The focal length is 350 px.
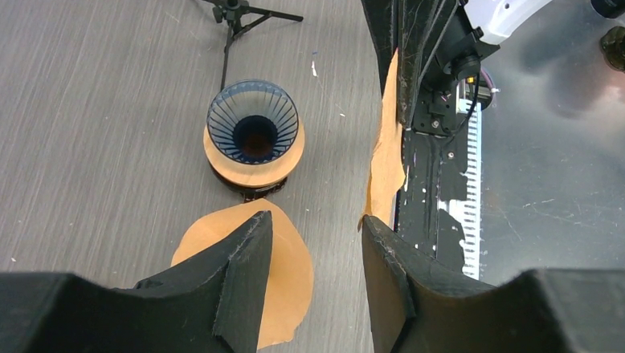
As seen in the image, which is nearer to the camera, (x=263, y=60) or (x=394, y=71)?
(x=394, y=71)

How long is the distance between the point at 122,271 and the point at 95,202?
102 mm

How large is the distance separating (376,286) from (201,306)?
2.33 inches

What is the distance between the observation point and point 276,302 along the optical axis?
261 mm

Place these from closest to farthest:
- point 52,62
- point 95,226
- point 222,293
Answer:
point 222,293, point 95,226, point 52,62

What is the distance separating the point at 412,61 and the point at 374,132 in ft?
1.249

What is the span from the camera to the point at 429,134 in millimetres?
544

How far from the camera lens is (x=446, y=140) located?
1.789 feet

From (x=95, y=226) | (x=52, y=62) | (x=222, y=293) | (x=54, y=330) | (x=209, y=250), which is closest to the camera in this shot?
(x=54, y=330)

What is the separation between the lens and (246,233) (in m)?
0.115

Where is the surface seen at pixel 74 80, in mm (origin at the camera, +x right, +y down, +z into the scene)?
(-350, -141, 515)

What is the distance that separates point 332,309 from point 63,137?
445 millimetres

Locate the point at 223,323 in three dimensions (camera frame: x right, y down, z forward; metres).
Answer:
(-0.019, 0.032, 0.076)

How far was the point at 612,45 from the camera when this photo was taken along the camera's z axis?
2.006 feet

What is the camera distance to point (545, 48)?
61.1 centimetres

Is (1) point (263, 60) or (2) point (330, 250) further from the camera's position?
(1) point (263, 60)

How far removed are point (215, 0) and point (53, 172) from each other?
1.093ft

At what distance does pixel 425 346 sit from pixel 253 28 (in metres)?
0.584

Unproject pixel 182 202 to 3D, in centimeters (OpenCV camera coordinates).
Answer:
(-18.0, 3.6, 48.6)

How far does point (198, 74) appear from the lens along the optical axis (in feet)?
1.759

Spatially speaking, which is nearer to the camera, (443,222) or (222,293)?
(222,293)

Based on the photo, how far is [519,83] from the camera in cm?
58.8

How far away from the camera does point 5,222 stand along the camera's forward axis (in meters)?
0.458
